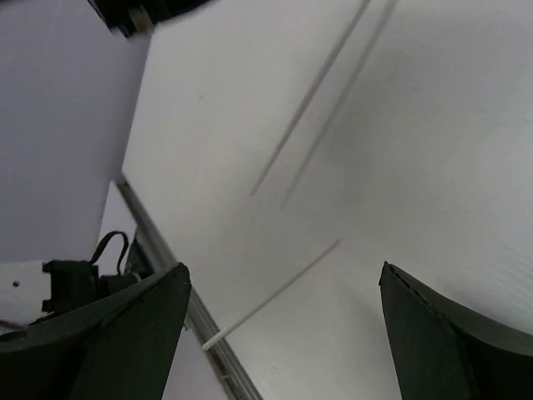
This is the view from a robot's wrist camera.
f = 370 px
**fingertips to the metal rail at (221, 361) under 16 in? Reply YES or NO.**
YES

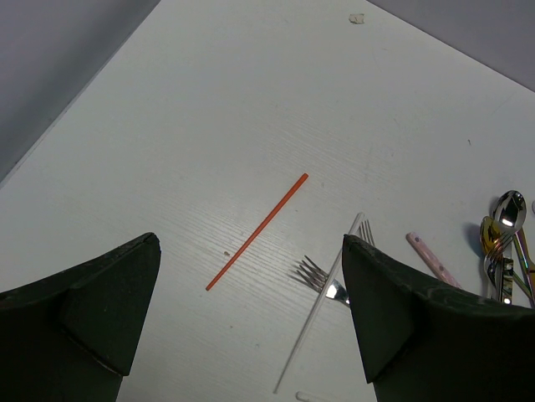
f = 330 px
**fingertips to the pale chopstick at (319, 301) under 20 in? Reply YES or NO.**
YES

